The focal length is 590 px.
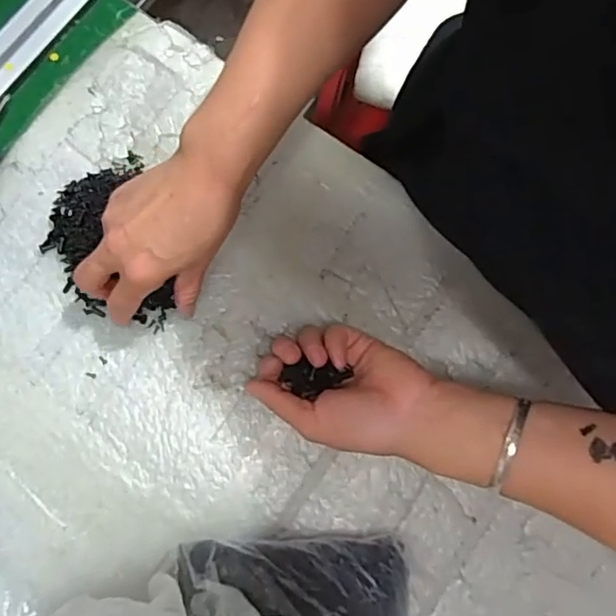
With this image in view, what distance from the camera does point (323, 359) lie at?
0.388 metres

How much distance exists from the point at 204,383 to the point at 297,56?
0.234m

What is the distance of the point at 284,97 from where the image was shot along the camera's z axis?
0.328m

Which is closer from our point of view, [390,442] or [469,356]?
[390,442]

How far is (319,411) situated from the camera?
0.374m

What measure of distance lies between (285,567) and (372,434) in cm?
10.2

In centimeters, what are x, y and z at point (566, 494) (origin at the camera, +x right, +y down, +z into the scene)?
(13.4, 9.7, 34.0)

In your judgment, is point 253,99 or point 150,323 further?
point 150,323

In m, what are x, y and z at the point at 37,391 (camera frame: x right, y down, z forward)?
(-0.198, 0.060, 0.414)

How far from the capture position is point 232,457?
0.422m

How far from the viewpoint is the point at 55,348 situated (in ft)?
1.374

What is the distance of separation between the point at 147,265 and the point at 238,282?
100 mm

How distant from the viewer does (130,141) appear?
1.458ft

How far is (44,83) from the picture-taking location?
0.451 meters

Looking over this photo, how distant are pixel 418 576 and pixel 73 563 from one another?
0.235m

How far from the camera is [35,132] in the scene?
17.20 inches

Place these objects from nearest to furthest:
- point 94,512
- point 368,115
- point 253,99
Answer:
point 253,99 < point 94,512 < point 368,115

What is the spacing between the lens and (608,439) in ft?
1.100

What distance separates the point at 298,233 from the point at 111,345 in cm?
16.3

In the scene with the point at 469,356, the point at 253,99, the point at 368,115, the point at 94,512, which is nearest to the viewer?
the point at 253,99

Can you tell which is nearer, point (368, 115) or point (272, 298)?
point (272, 298)

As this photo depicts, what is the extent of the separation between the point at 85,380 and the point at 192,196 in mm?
168

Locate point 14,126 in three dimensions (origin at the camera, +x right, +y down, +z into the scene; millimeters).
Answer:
(-234, -145, 437)
